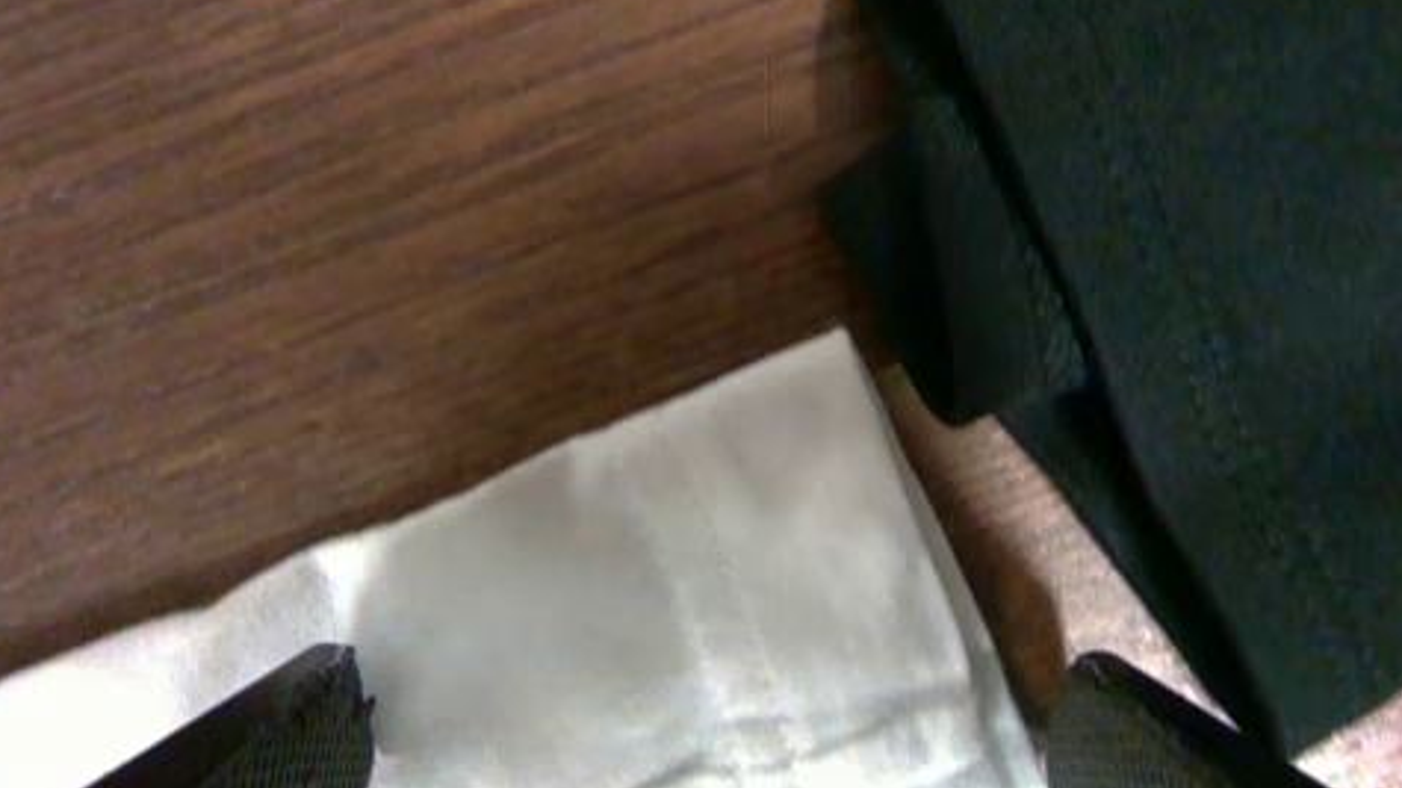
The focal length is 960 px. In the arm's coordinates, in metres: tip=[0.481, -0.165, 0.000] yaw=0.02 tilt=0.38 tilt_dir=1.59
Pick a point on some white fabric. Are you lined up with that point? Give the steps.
White fabric: pixel (668, 633)
Going straight down, the gripper lands at: (707, 681)
Gap right in the image ≈ -0.004 m
Gap up in the image ≈ 0.005 m
Image right, in the arm's axes = (cos(yaw), sin(yaw)) = (cos(0.02), sin(0.02)) = (1.000, 0.020)
Image up, in the arm's axes = (-sin(yaw), cos(yaw)) = (-0.020, 1.000)
Move = gap right × image right + gap up × image up = -0.004 × (1.000, 0.020) + 0.005 × (-0.020, 1.000) = (-0.004, 0.005) m
Target = tip + move = (0.481, -0.165) + (-0.004, 0.005) = (0.477, -0.160) m
Distance to move = √((-0.004)² + 0.005²) = 0.006 m
Lined up (within 0.02 m)? 0.006 < 0.02, so yes
